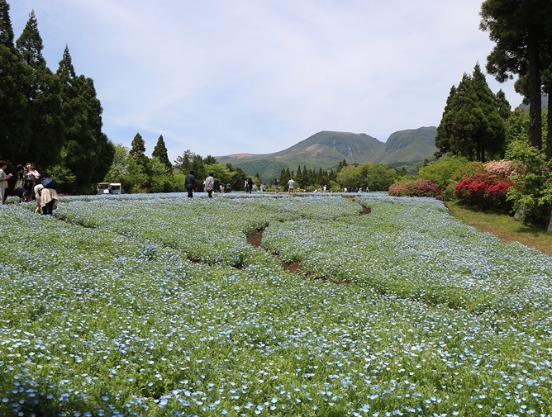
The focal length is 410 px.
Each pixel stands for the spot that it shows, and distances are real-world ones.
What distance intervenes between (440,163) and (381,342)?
130 ft

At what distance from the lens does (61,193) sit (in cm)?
4033

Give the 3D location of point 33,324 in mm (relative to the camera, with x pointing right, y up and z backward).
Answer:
(-3653, -1755, -6264)

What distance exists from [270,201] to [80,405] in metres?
25.2

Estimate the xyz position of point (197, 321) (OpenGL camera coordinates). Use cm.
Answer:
(-139, -199, -730)

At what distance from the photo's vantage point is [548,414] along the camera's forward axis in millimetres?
4804

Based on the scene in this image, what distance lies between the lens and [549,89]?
26.8 metres

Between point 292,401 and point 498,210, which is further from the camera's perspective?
point 498,210

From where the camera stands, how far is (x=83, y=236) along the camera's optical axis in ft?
44.1

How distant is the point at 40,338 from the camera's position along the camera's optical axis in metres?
5.61

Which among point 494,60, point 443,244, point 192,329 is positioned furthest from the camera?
point 494,60

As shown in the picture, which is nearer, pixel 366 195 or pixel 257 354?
pixel 257 354

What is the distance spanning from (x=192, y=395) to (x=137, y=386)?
0.85 meters

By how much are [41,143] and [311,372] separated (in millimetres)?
32113

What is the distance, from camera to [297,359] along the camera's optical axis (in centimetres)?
594

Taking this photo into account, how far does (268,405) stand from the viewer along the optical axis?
15.2 ft

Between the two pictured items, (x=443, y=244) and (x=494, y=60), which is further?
(x=494, y=60)

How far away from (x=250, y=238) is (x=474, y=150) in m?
53.5

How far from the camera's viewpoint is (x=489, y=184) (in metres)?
28.1

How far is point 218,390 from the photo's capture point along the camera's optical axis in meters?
4.90

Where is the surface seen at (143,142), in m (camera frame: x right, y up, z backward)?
(-25.31, 12.61, -79.09)

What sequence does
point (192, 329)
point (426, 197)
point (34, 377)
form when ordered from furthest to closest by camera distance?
point (426, 197), point (192, 329), point (34, 377)

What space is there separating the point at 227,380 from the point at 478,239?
15.3 m
